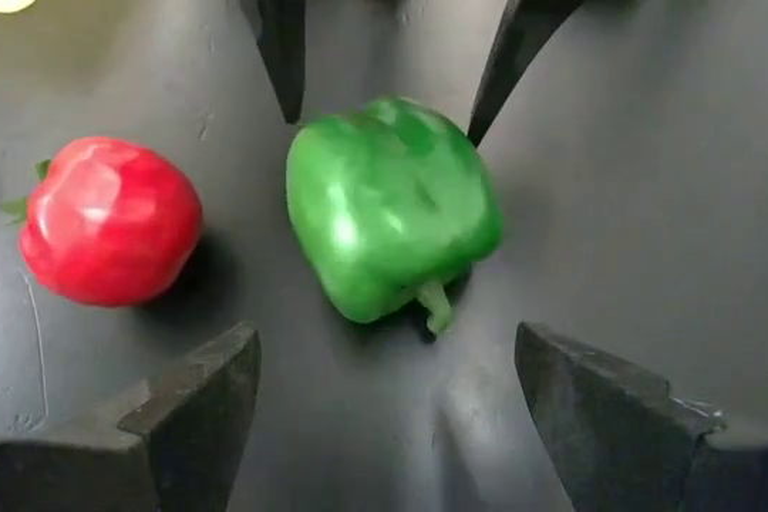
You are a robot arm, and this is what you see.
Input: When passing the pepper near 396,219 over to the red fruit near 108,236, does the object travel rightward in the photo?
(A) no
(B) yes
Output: (A) no
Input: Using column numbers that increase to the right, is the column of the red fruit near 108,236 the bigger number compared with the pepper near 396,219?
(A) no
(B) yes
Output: (A) no
